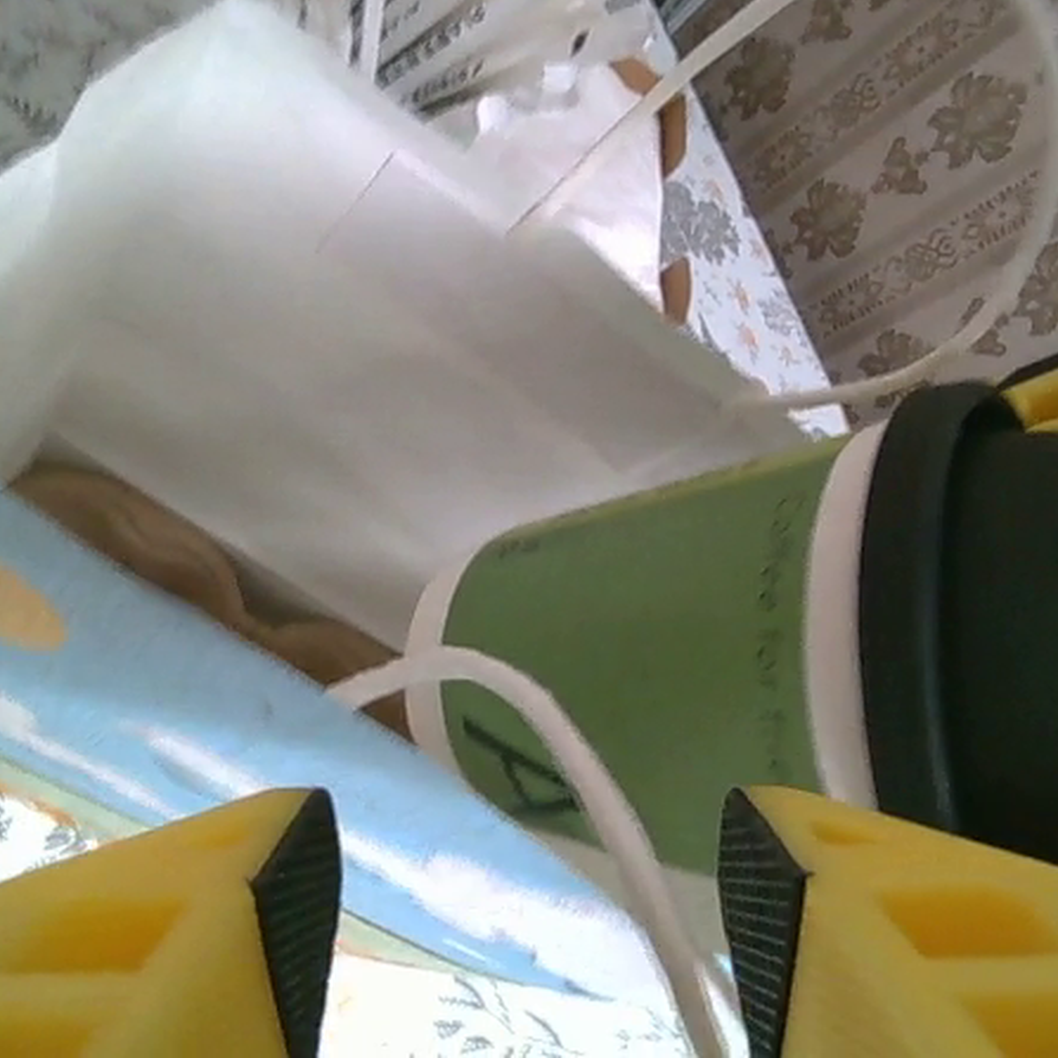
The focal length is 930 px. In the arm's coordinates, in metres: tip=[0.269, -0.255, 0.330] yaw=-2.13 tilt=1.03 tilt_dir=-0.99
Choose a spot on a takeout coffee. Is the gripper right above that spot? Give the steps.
Takeout coffee: pixel (694, 656)
Spot straight below the gripper: (32, 902)
Error right in the image ≈ 0.037 m
Error up in the image ≈ 0.026 m
Image right, in the arm's axes = (cos(yaw), sin(yaw)) = (cos(-2.13), sin(-2.13)) = (-0.531, -0.848)
Image up, in the arm's axes = (-sin(yaw), cos(yaw)) = (0.848, -0.531)
Move = error right · image right + error up · image up = 0.037 · (-0.531, -0.848) + 0.026 · (0.848, -0.531) = (0.002, -0.045) m
New position = tip + move = (0.269, -0.255) + (0.002, -0.045) = (0.271, -0.300) m
Distance to move = √(0.002² + (-0.045)²) = 0.045 m
Lined up (within 0.02 m)? 0.045 ≥ 0.02, so no
